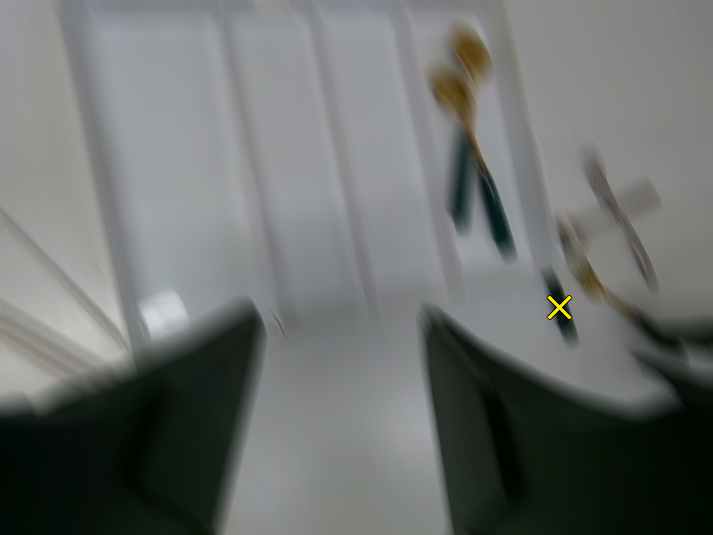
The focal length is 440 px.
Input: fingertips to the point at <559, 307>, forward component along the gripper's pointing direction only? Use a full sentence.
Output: The fingertips would draw even with the point at <559, 307> after a forward move of 0.175 m.
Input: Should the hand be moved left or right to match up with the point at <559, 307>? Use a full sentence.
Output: In this image, the point at <559, 307> sits on the gripper's right.
